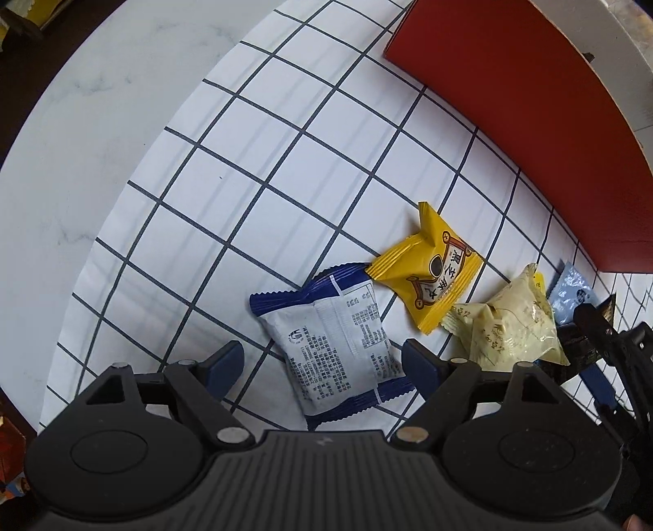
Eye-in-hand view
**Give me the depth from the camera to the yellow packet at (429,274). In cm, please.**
14.6 cm

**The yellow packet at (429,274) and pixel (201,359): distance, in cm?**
12.8 cm

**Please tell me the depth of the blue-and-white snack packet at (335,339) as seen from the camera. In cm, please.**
14.8 cm

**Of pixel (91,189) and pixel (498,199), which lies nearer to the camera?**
pixel (91,189)

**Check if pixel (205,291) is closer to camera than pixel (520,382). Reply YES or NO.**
NO

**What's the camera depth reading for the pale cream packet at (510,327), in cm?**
13.9 cm

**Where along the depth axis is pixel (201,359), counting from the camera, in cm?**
15.3 cm

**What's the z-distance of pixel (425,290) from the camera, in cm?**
15.3 cm

